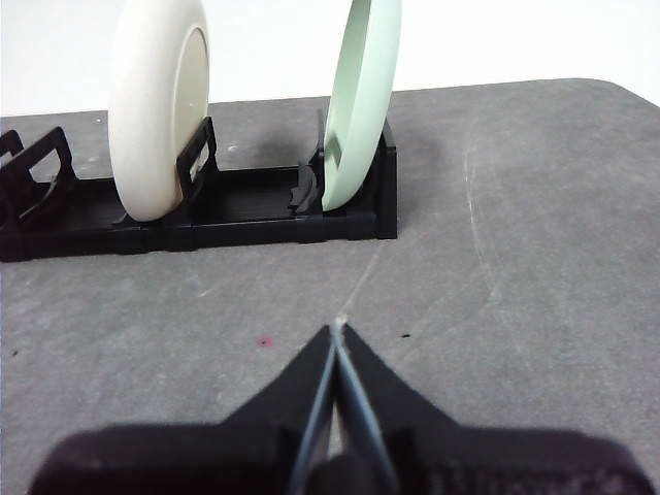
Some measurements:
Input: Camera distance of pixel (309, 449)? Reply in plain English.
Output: Along the camera's viewing axis, pixel (309, 449) is 8.3 cm out.
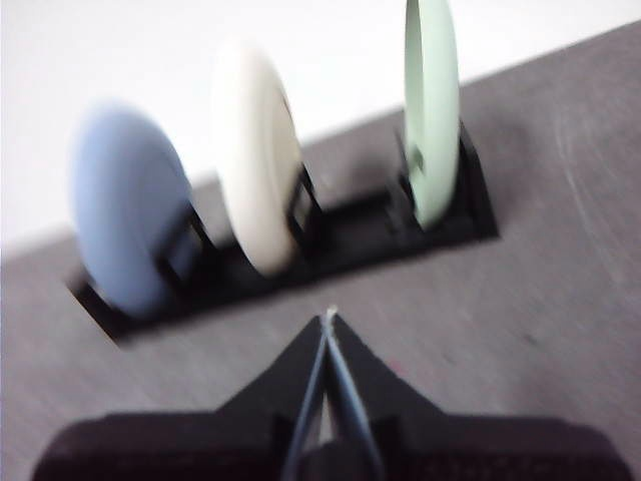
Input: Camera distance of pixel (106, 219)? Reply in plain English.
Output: Along the camera's viewing axis, pixel (106, 219) is 37.4 cm out.
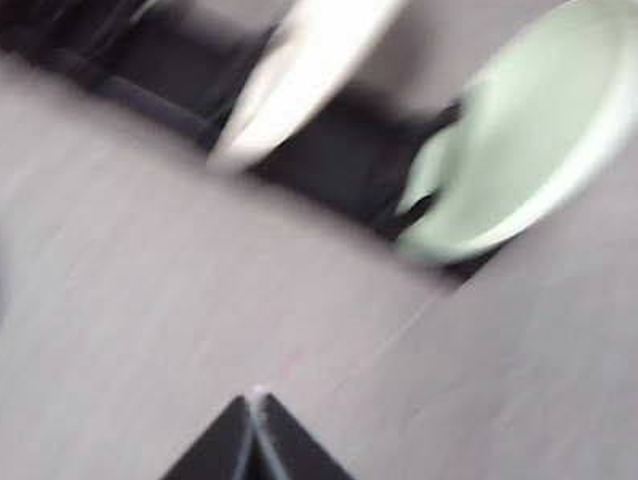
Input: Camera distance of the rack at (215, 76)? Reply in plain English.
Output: Along the camera's viewing axis, the rack at (215, 76) is 57.5 cm out.
